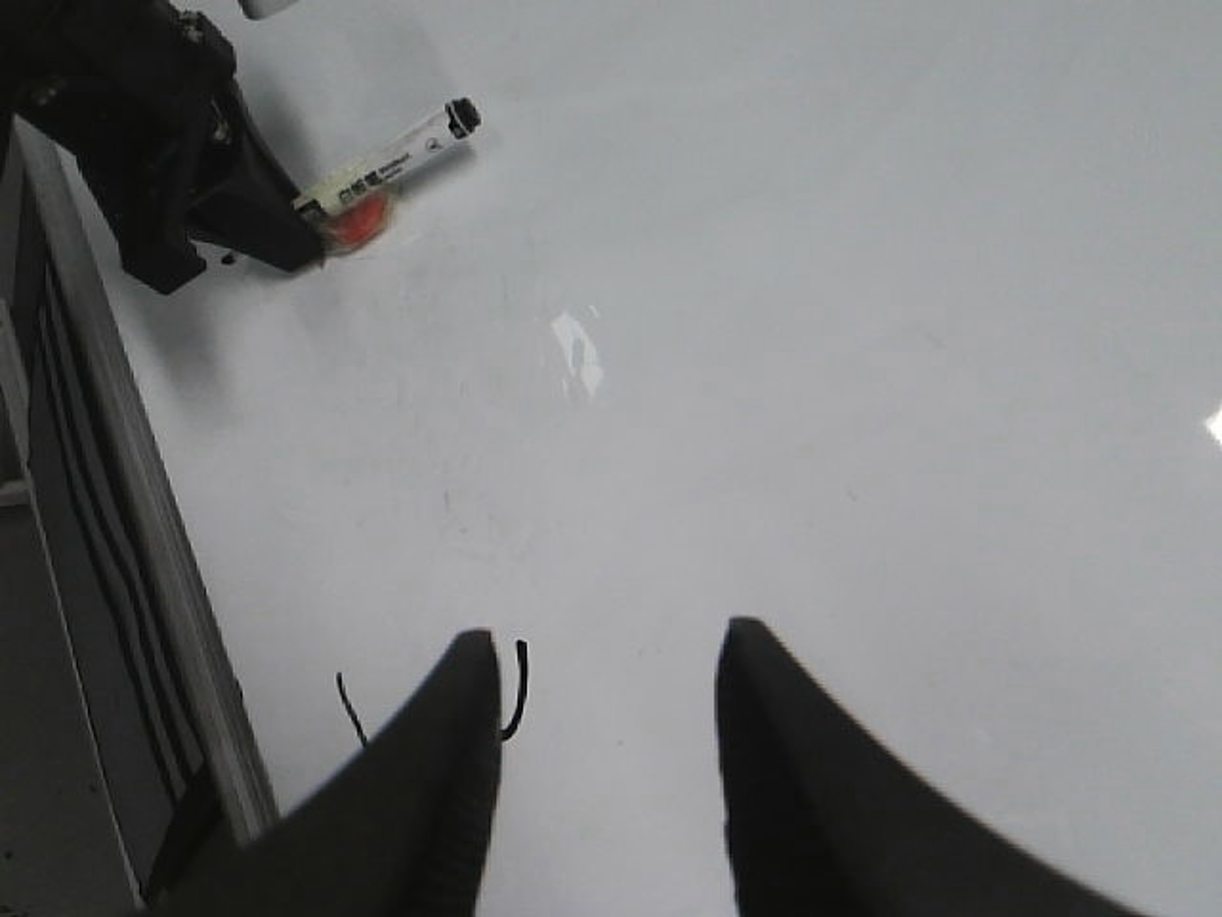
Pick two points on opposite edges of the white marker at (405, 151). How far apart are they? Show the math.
True size ≈ 8.8 cm
Endpoints: (301, 214), (476, 109)
Size in the image = √((476 − 301)² + (214 − 109)²) = 204 px
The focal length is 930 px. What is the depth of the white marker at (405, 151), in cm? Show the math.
Depth = focal length × true size / size in the image = 930 × 8.8 / 204 = 40.1 cm
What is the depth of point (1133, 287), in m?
0.307
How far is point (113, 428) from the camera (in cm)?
43.8
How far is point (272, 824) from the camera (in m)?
0.356
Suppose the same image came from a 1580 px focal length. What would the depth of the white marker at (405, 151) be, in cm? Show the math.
Depth = focal length × true size / size in the image = 1580 × 8.8 / 204 = 68.2 cm
